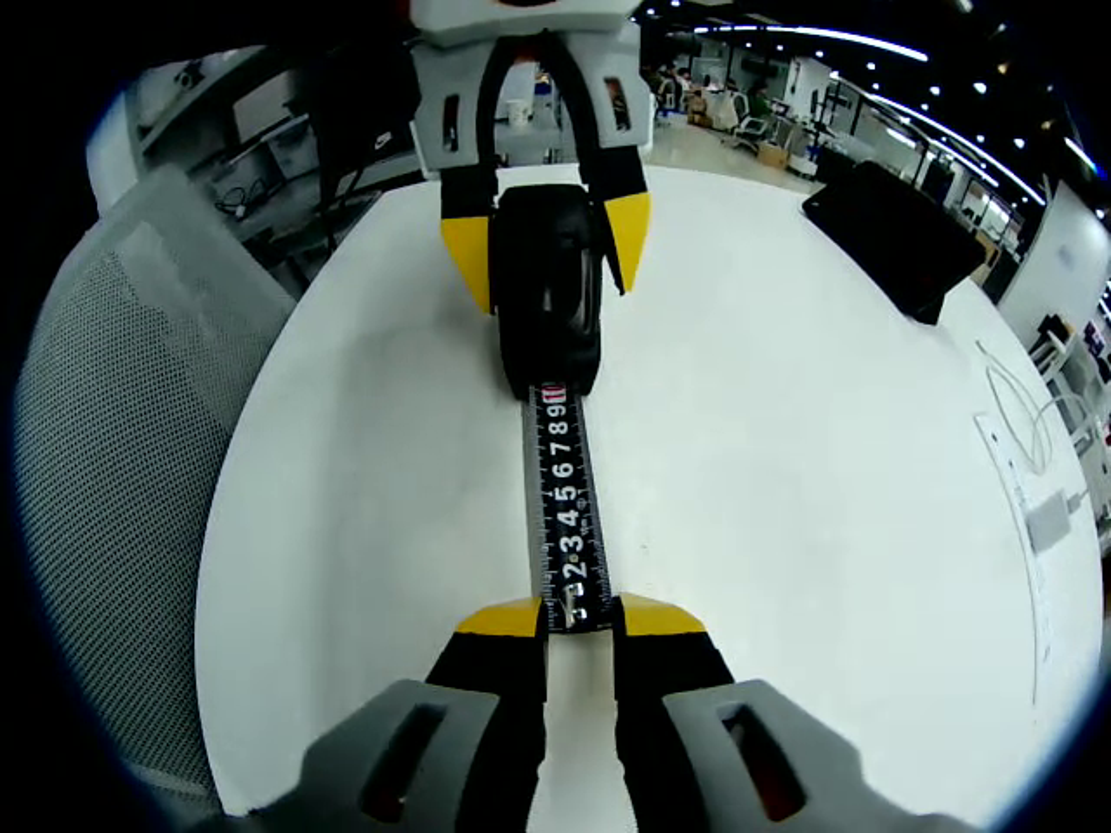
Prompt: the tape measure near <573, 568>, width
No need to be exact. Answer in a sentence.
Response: The estimated width of the tape measure near <573, 568> is 0.02 meters.

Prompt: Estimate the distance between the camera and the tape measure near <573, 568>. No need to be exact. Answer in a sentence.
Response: Measured from the camera, the tape measure near <573, 568> is 0.12 meters away.

